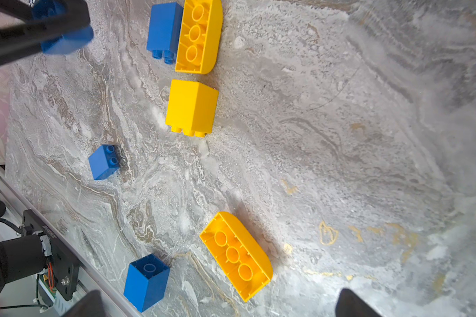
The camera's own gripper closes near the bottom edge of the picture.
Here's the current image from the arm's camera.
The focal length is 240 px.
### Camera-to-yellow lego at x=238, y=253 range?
7.7 inches

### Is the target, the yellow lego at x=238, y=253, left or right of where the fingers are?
right

